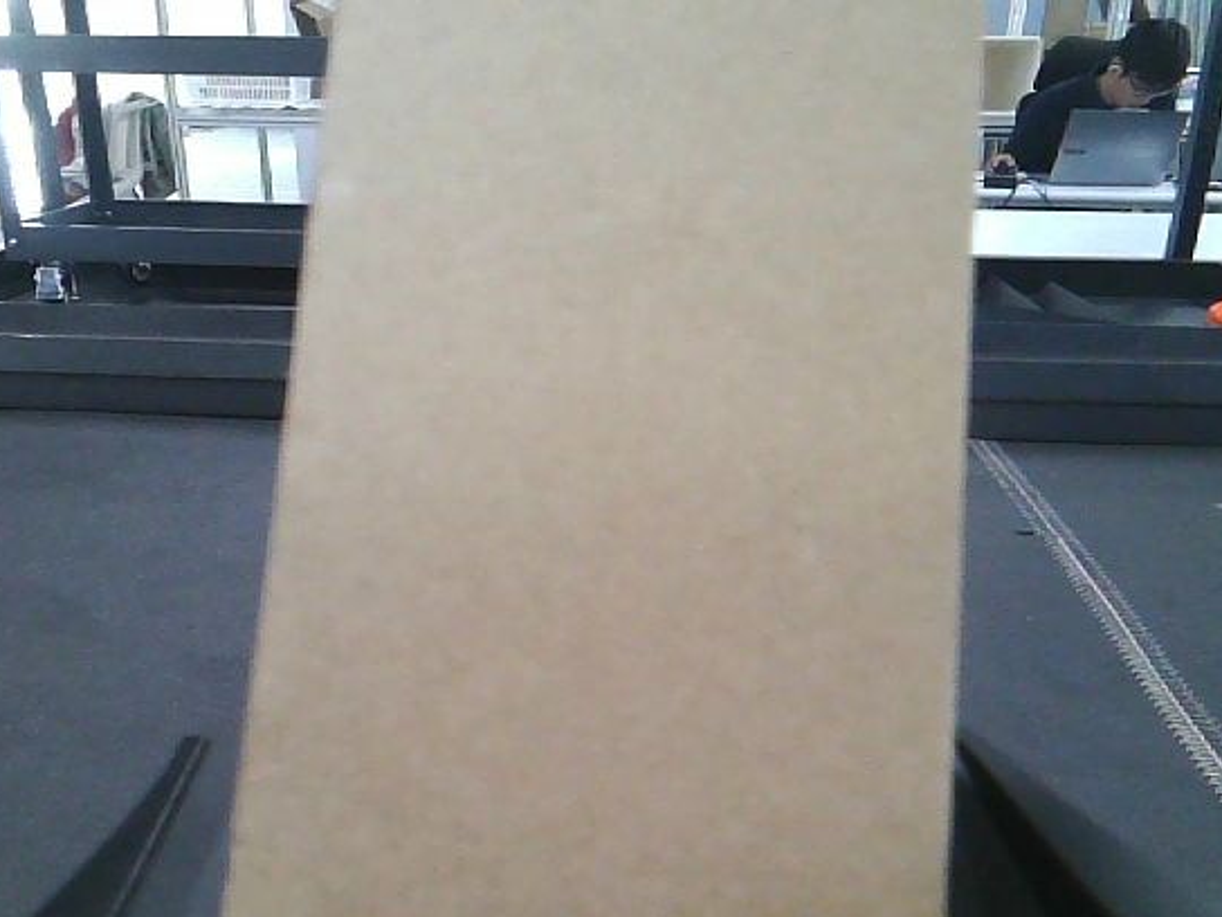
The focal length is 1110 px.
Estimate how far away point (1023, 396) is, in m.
1.035
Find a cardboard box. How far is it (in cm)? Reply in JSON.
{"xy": [616, 565], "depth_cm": 8.9}
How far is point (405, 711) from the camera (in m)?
0.089
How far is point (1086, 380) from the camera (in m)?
1.022
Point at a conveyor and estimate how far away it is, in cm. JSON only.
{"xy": [23, 585], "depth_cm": 80.4}
